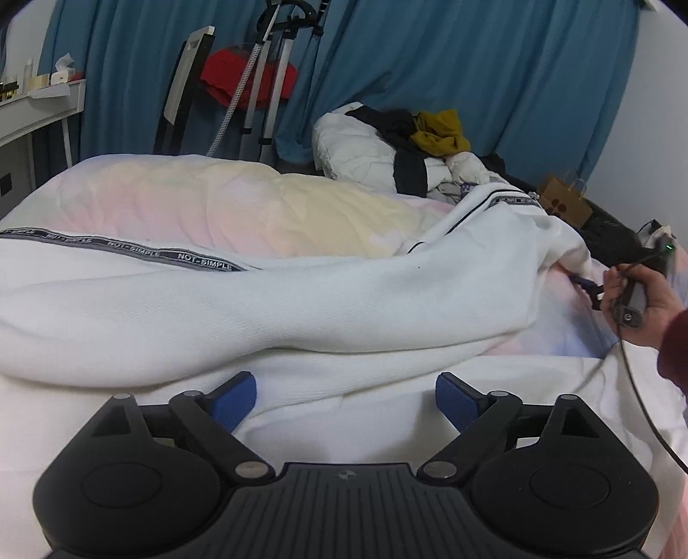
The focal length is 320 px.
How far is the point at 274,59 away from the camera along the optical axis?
0.975 meters

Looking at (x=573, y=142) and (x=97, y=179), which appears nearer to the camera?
(x=97, y=179)

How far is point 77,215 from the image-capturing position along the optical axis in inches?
9.47

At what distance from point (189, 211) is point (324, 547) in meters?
0.330

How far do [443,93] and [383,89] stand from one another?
0.288 m

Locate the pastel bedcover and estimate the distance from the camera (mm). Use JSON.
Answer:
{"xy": [258, 207], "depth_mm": 357}

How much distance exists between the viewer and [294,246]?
1.089ft

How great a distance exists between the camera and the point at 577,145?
55.51 inches

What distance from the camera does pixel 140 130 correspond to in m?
1.120

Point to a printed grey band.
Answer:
(129,254)

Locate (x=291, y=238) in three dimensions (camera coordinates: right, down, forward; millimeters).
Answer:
(-62, -65, 341)

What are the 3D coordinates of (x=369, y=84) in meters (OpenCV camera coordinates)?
(0.092, -0.950, 1.197)

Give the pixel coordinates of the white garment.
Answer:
(301, 310)

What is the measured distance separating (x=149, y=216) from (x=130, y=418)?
27.2 cm

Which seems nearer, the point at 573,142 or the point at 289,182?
the point at 289,182

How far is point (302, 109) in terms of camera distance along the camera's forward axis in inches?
48.57

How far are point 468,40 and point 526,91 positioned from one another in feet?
1.339

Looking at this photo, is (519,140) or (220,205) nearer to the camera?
(220,205)

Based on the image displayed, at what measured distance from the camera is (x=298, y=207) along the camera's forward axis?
393 mm

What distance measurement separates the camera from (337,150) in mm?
953
